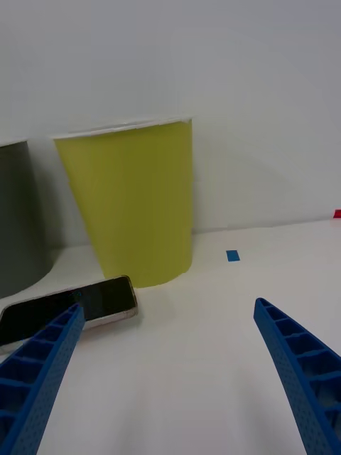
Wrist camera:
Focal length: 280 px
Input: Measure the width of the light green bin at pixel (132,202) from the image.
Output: 16.6cm
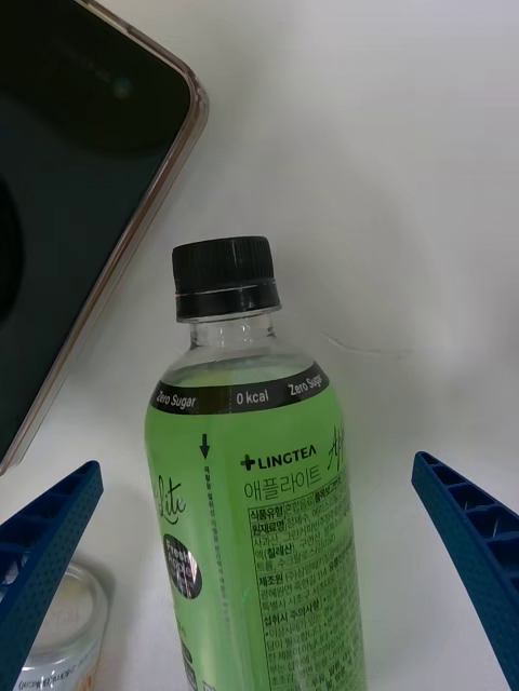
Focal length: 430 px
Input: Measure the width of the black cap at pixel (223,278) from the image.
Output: 2.8cm
